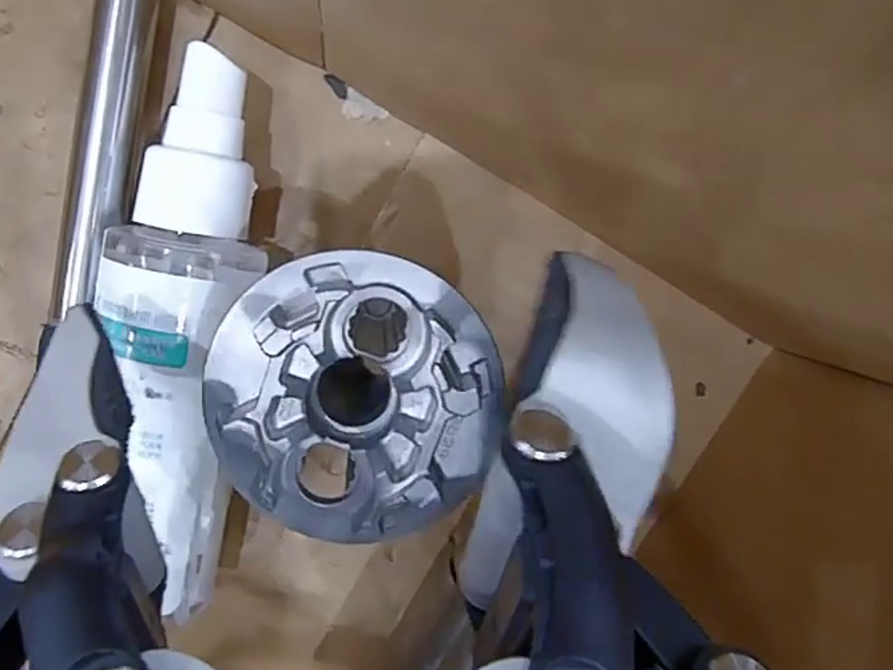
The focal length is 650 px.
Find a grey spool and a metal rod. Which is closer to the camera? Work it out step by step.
Grey spool: pixel (352, 397), depth ≈ 11.0 cm
Metal rod: pixel (126, 10), depth ≈ 15.6 cm
Compare the depths: 11.0 < 15.6
Closer: grey spool
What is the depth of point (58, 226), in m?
0.175
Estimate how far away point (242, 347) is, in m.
0.111
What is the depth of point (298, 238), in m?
0.174
